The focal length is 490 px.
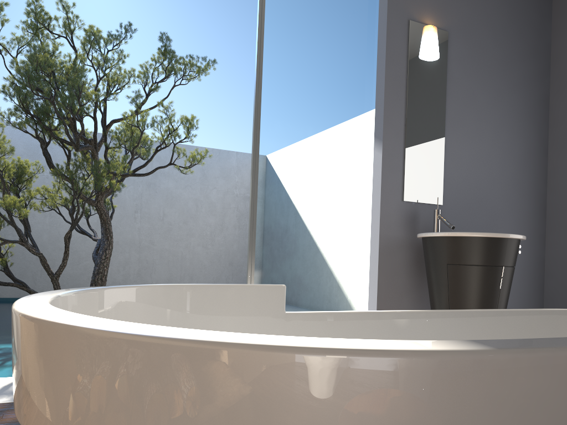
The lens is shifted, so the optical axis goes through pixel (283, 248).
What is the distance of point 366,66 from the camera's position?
3.41 m

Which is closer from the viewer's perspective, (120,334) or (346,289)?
(120,334)

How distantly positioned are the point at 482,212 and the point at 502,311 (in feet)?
7.55

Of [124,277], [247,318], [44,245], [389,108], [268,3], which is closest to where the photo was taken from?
[247,318]

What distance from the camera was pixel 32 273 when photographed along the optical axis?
7.75m

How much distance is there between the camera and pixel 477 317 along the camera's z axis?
1572 millimetres

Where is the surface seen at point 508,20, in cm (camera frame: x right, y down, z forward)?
(177, -179, 385)

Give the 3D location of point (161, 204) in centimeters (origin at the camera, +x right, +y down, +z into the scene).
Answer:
(-214, -77, 861)

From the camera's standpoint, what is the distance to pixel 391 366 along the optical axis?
40 cm

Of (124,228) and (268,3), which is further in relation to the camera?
(124,228)

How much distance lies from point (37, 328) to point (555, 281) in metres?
4.21

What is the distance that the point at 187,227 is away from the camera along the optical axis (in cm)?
881

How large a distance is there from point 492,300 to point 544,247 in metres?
1.50

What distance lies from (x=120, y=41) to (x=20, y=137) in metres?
3.52

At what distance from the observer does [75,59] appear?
15.0 feet

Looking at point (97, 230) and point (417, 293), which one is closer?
point (417, 293)

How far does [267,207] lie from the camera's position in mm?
3092

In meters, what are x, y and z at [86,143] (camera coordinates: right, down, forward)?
(-2.15, -1.14, 5.35)

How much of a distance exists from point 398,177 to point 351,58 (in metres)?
0.88

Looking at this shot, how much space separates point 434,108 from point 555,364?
3.37 meters

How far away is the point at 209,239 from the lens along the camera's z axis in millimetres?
8983

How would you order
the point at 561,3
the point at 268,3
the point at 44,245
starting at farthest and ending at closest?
the point at 44,245 → the point at 561,3 → the point at 268,3

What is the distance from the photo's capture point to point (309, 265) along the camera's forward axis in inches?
127
